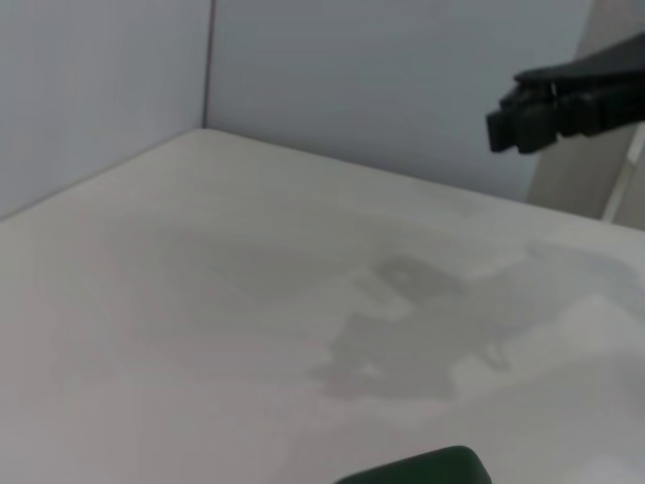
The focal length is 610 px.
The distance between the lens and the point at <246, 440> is 0.291 metres.
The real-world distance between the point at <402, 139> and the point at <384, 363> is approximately 0.380 metres.
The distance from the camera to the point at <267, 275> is 0.426 metres.
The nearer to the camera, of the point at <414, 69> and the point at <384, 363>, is the point at <384, 363>.
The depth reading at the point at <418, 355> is 0.369 metres.
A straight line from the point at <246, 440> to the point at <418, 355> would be 0.125 metres long.
